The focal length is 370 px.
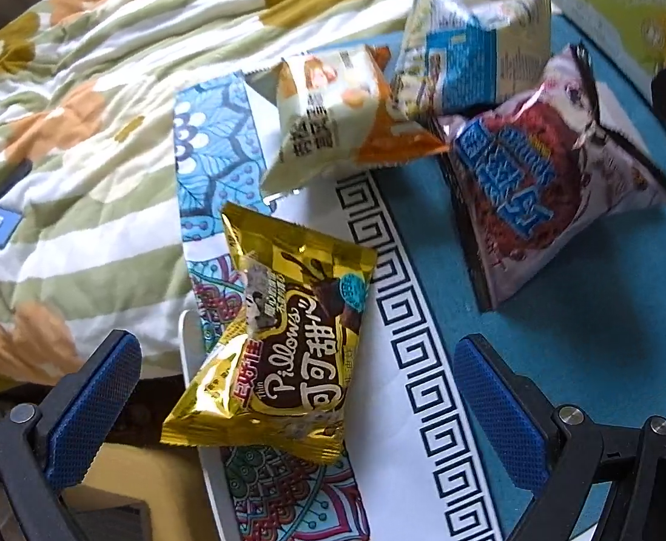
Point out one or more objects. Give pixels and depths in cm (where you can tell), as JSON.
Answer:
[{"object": "purple monkey-print bag", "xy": [536, 174], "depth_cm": 15.9}, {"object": "blue-and-cream bag", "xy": [469, 53], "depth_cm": 18.7}, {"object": "orange-and-cream bag", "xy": [330, 113], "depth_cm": 18.8}, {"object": "yellow stool", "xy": [184, 525]}]

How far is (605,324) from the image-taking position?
188mm

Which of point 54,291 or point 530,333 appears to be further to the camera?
point 54,291

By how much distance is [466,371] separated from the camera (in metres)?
0.110

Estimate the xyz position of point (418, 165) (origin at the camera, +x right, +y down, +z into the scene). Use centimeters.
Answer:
(5.8, -7.0, 24.0)

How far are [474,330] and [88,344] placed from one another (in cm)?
53.2

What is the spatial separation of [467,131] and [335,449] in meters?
0.181

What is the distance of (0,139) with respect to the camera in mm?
516

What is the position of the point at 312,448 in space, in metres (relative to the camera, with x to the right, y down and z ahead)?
(-0.008, 0.089, 0.172)

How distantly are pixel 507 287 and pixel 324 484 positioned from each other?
0.475 feet

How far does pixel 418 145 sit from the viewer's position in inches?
7.94

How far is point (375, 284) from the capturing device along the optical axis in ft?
0.702

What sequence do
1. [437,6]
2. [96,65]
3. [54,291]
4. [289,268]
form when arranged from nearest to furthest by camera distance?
[289,268]
[437,6]
[54,291]
[96,65]

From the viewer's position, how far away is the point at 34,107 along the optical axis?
0.607m

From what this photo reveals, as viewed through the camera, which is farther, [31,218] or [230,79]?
[31,218]

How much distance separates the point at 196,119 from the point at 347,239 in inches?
6.61

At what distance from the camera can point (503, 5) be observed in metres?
0.184

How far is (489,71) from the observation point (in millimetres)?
187
